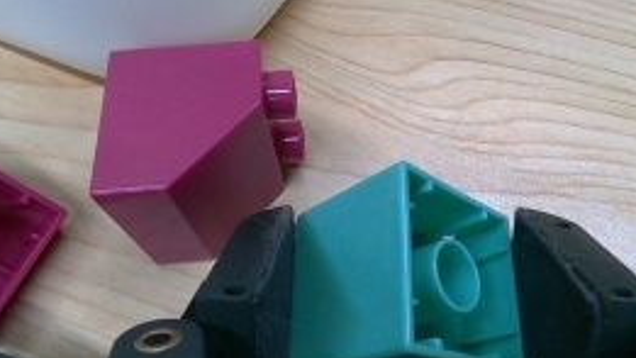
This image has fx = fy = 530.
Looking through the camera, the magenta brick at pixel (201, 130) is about 93 mm away.
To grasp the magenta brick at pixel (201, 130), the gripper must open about 42 mm.
